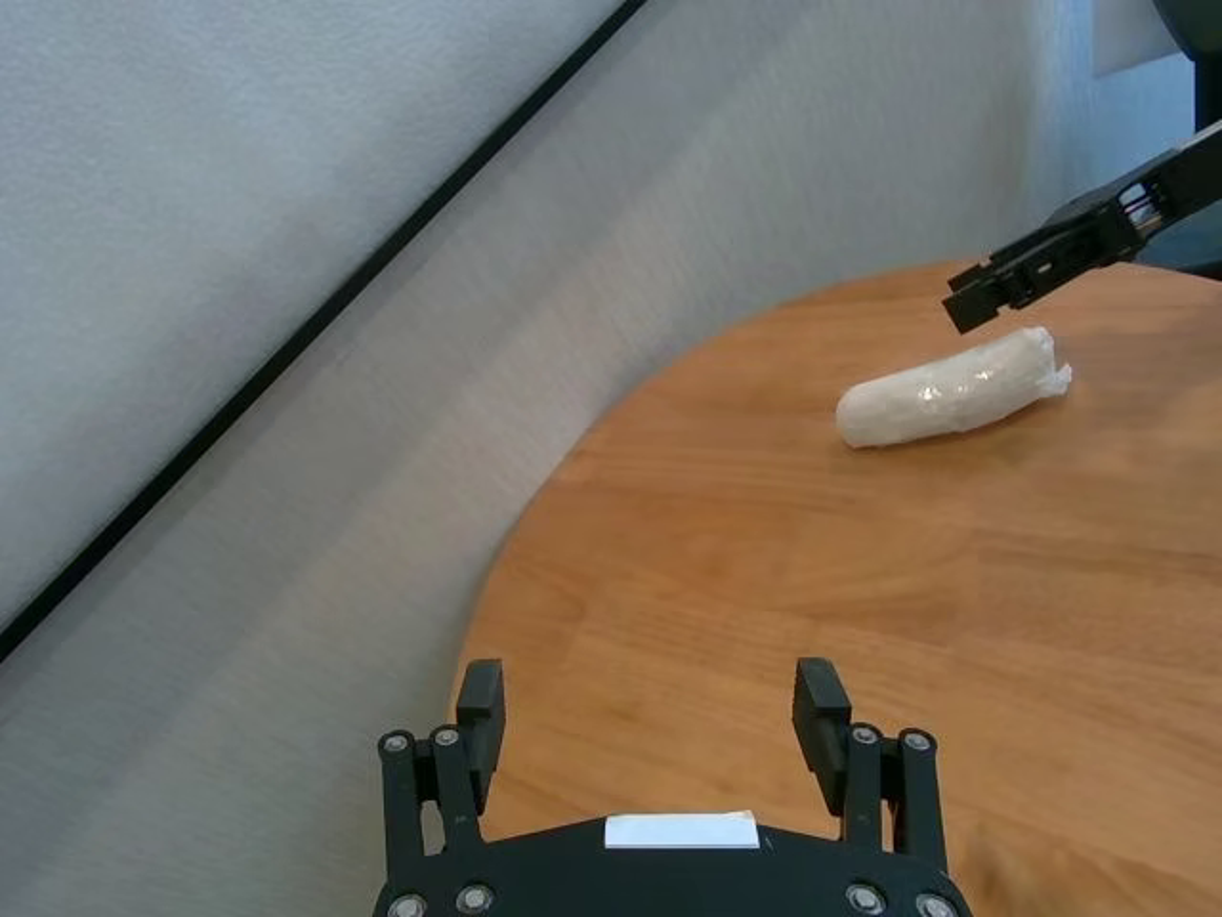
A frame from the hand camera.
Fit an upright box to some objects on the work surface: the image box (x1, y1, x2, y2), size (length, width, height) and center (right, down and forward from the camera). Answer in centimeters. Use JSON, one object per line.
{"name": "white plastic-wrapped roll", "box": [836, 327, 1071, 447], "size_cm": [13.4, 3.2, 4.0], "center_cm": [21.3, -3.4, 47.3]}

